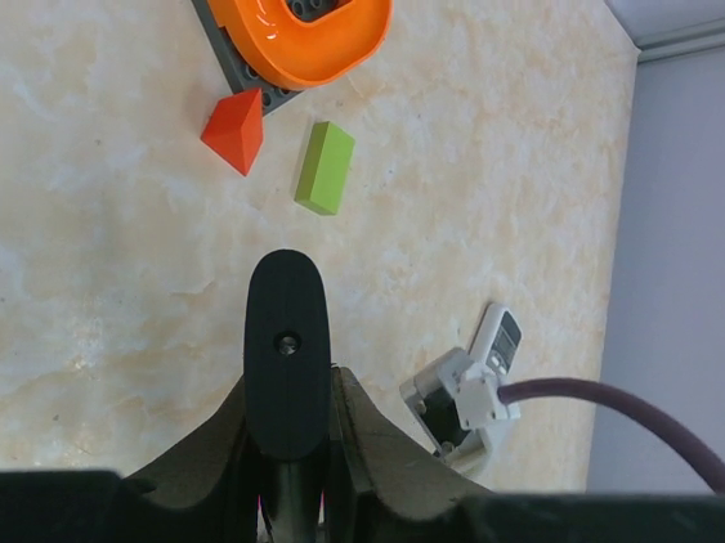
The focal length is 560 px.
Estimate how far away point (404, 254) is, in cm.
41.4
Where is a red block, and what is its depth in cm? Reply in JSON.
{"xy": [232, 135], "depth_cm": 27.2}
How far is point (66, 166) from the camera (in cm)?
23.9
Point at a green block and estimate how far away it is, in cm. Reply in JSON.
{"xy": [326, 161], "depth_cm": 33.0}
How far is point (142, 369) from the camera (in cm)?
27.3
